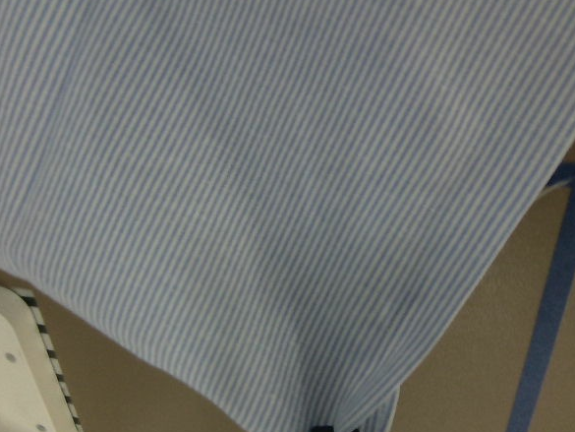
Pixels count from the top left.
Question: How far away from the viewer does the point at (67, 406) sit?
Answer: ~29.3 cm

Question: Looking at this photo, is the point at (556, 323) or the point at (342, 38) farther from where the picture was taken?
Answer: the point at (556, 323)

Question: Measure the straight-line distance from the point at (97, 290) to the point at (67, 406).
Answer: ~14.1 cm

Question: Please determine how far apart the point at (181, 314) and the point at (211, 116) are.
Answer: ~8.7 cm

Question: From where this photo was taken, how far away is the point at (211, 116)?
Answer: ~17.5 cm

